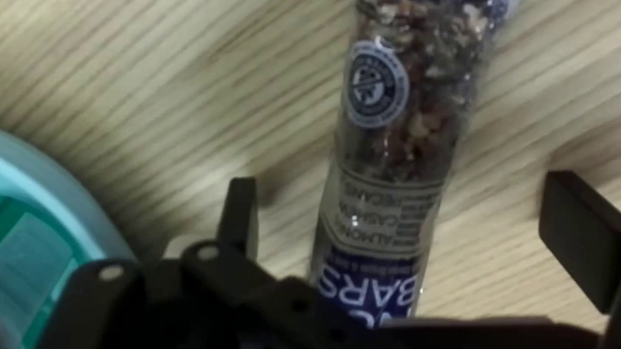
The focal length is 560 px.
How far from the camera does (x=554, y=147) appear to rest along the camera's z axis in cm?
16.0

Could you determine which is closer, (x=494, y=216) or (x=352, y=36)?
(x=352, y=36)

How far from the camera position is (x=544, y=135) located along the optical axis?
158 mm

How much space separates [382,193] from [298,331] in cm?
6.3

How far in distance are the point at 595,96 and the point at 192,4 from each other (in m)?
0.11

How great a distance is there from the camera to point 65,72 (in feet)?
0.50

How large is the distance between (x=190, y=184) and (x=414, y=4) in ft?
0.28

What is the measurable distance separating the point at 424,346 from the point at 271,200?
0.282 ft

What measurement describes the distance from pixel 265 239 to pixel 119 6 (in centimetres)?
8.1

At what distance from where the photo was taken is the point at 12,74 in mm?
152

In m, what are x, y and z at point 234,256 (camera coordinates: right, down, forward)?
(-0.015, 0.016, 0.113)

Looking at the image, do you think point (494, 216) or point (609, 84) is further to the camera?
point (494, 216)

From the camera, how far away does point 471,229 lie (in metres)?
0.17

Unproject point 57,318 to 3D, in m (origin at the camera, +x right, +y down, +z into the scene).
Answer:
(-0.043, 0.024, 0.095)

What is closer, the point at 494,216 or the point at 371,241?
the point at 371,241

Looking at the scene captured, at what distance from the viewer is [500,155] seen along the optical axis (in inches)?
6.36

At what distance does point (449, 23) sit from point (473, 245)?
78 millimetres

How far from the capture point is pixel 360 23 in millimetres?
130

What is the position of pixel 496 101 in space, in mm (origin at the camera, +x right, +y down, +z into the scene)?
(51, -20, 154)

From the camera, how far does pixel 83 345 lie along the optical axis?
8.8 centimetres

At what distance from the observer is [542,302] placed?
186 millimetres
